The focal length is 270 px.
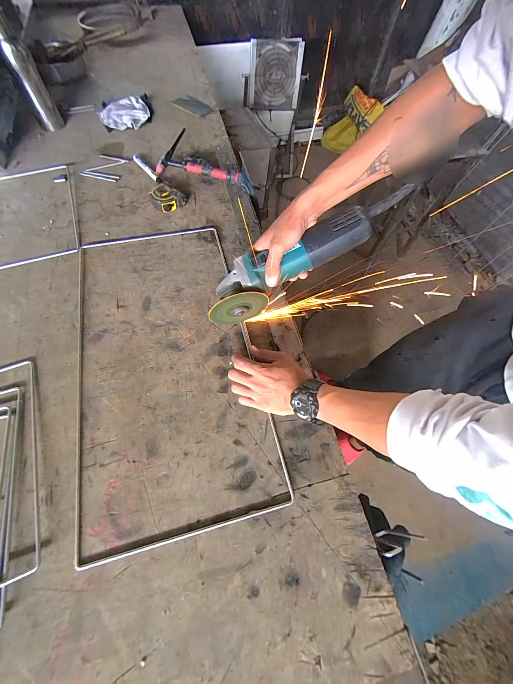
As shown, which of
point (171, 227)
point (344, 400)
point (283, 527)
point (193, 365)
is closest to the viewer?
point (344, 400)

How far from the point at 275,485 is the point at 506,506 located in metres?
0.273

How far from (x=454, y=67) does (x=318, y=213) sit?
0.201 m

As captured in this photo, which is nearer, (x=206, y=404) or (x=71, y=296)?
(x=206, y=404)

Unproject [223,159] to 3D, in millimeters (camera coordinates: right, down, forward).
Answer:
(-96, -523, 715)

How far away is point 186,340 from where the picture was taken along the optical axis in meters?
0.491

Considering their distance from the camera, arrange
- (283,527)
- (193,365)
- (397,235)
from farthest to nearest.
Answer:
(397,235) → (193,365) → (283,527)

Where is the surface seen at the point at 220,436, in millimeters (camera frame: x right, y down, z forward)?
(-60, 147, 433)

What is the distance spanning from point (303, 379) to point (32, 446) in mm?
429

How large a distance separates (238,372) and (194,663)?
34.3 cm

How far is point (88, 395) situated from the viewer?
43.9 centimetres

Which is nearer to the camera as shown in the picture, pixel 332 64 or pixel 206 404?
pixel 206 404

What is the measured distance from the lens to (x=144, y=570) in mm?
366

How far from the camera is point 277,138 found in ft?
6.305

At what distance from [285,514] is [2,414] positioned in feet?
1.518

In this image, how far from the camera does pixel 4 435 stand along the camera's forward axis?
407mm

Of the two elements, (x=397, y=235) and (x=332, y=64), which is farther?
(x=332, y=64)

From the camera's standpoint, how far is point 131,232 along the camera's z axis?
1.907 ft

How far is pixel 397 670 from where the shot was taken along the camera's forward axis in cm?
35.8

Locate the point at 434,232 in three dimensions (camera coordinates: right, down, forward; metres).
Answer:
(1.165, -0.737, 1.775)

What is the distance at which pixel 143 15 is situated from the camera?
1032mm

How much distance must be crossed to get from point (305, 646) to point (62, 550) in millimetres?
330

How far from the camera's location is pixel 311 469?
428 mm
